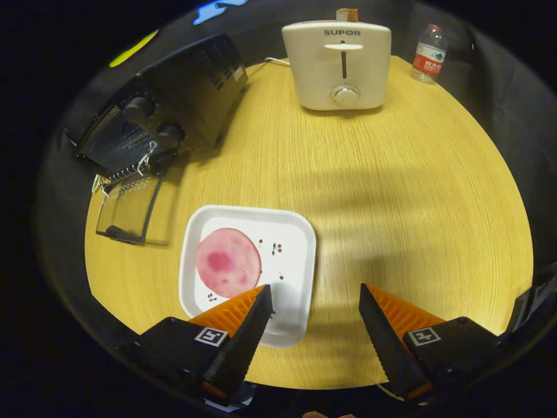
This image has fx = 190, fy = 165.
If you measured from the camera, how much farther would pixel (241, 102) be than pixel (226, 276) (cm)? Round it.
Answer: Looks like 13 centimeters.
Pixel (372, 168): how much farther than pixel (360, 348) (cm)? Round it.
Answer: The gap is 7 centimeters.
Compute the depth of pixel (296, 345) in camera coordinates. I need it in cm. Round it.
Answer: Approximately 13 centimeters.
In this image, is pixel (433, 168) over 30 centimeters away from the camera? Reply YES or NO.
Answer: NO
